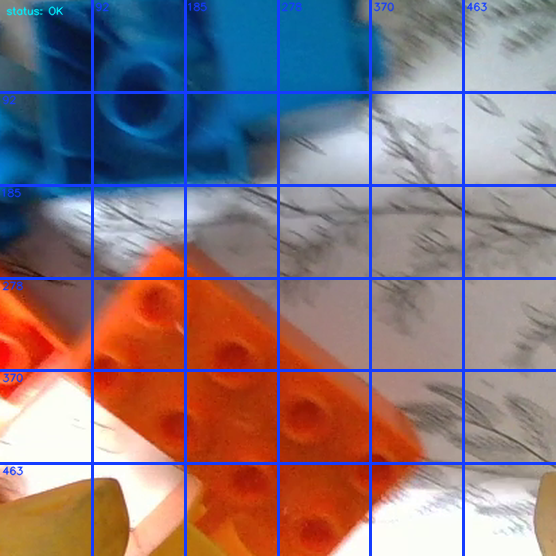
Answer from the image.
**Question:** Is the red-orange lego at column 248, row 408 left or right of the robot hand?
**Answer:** Left.

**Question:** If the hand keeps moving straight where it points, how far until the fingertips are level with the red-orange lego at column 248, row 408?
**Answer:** 8mm.

